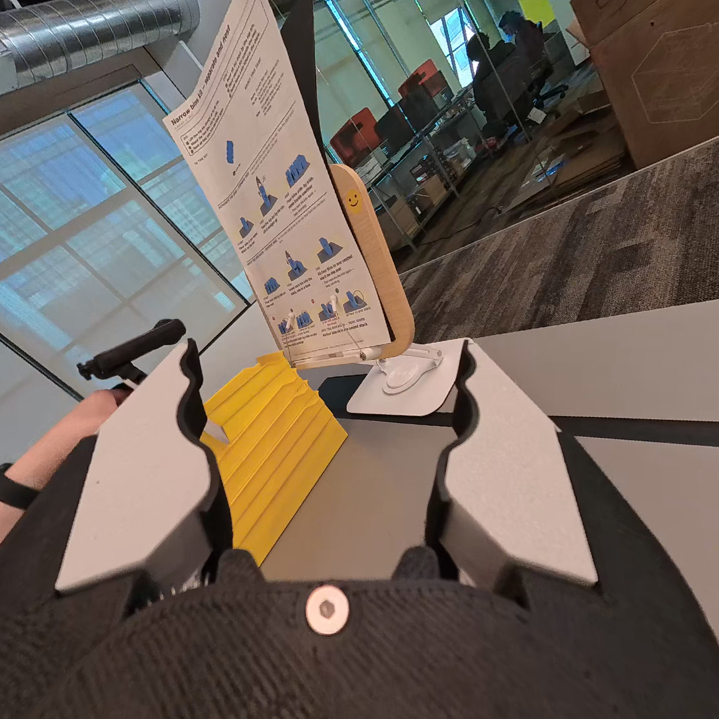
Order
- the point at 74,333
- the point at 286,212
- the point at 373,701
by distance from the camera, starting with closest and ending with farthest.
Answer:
the point at 373,701, the point at 286,212, the point at 74,333

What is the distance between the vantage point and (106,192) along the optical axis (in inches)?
109.73

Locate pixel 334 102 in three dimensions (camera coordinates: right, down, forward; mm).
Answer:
(-343, -3166, 4395)

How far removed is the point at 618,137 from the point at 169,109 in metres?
3.506

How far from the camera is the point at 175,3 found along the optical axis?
8.243 feet

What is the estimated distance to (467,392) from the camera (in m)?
0.102

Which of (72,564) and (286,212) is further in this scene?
(286,212)

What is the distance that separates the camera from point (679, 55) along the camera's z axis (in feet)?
5.926

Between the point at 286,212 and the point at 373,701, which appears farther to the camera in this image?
the point at 286,212

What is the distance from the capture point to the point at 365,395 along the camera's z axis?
0.670 metres

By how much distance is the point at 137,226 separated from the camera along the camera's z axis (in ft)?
9.534

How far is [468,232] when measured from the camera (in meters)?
3.367

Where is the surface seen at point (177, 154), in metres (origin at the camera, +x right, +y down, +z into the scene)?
(-1.697, -1.887, 3.167)

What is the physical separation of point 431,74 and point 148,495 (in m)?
5.904

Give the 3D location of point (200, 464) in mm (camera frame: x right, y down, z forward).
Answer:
(-35, 23, 75)

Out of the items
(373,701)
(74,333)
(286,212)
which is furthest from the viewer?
(74,333)

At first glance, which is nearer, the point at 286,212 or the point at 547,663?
the point at 547,663

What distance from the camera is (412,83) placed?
15.097 ft

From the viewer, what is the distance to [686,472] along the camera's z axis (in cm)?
28.8

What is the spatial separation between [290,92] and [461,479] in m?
0.458

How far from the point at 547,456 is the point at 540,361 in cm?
42.9

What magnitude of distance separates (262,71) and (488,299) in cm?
198.2

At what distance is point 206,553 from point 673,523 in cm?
33.0
